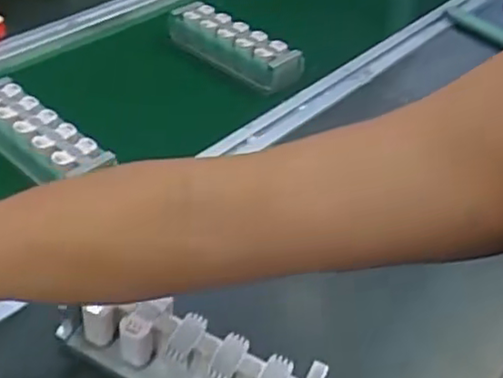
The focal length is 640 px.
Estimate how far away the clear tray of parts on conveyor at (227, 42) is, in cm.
83.8
